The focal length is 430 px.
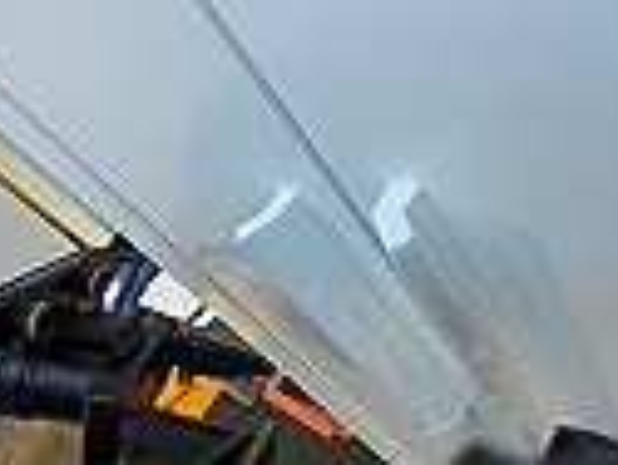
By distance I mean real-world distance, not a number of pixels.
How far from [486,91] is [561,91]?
17 mm

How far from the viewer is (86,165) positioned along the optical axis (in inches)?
14.28

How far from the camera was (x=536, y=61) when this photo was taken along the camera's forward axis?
93 mm

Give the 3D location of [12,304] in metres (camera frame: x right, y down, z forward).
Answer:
(-0.161, 0.039, 0.246)

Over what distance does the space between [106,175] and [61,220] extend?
5.085ft

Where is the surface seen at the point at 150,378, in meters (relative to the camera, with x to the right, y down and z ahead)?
(-0.099, 0.092, 0.278)

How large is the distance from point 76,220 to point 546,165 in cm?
182.0

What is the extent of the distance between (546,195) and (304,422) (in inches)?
56.17

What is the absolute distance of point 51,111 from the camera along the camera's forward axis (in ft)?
1.028

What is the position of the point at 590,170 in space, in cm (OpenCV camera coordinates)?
(7.2, -1.6, 10.5)

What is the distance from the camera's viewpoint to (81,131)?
31.0cm

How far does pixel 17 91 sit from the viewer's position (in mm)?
317

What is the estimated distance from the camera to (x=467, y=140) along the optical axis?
0.121 m

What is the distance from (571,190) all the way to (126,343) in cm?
26.2

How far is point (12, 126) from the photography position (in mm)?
374

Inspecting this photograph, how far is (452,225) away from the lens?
15.2 cm

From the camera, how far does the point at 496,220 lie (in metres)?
0.138
